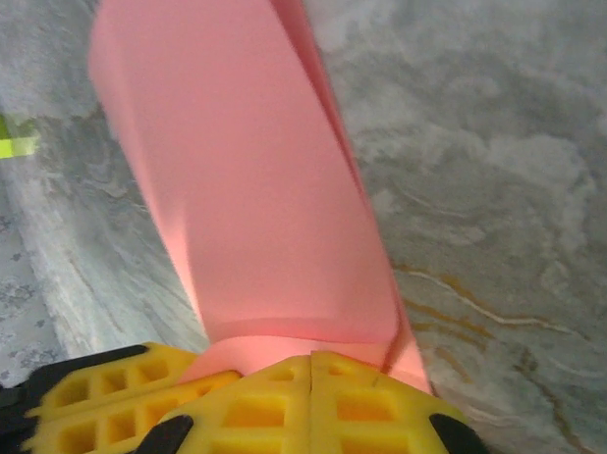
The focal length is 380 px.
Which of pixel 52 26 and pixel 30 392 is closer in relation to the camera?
pixel 30 392

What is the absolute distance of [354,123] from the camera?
0.07 metres

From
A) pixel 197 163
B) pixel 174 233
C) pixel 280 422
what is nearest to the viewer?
pixel 280 422

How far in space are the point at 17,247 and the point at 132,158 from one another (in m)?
0.59

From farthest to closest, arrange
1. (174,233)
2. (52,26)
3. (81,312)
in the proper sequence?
(81,312)
(52,26)
(174,233)

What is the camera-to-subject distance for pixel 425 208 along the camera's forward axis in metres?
0.07

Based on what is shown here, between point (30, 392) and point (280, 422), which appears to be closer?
point (280, 422)

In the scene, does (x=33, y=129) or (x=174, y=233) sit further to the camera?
(x=33, y=129)

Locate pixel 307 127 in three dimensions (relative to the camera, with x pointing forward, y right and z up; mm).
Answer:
(83, 1, 22)

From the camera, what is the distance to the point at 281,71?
0.274 feet

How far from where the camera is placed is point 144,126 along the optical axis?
138 mm

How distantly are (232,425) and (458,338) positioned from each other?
4.5 cm

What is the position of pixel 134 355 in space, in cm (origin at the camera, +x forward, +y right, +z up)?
(14.2, -6.3, -4.8)

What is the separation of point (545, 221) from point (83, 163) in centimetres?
23.4

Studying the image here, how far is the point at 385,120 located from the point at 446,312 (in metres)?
0.04

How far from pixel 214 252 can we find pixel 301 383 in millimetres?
68

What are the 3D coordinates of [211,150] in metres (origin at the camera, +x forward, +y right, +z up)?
(0.113, -0.027, 0.023)

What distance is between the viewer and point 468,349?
71 millimetres

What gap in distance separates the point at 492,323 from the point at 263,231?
0.06 m

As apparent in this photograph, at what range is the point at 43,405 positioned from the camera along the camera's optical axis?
0.398ft

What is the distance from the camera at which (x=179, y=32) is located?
0.10m

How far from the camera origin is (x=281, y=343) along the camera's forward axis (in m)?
0.11

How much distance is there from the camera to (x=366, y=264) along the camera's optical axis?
3.26 inches
